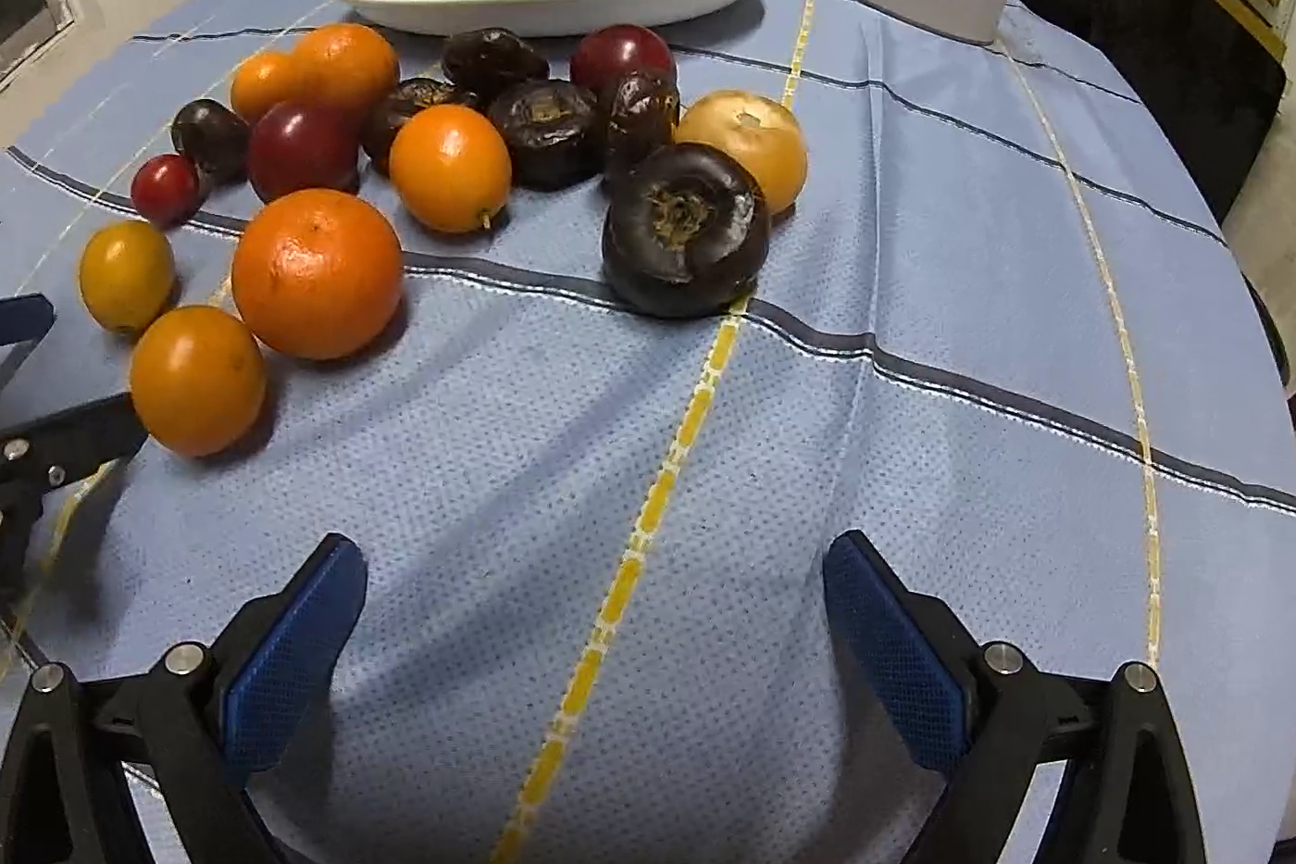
Query: Ignoring the half of the frame that the small orange fruit at (199,380) is in, which half remains to look at, left or right?
Result: Right
Query: If the dark wrinkled fruit at (687,225) is towed to the right on screen, is it being pulled toward the small orange fruit at (199,380)?
Result: No
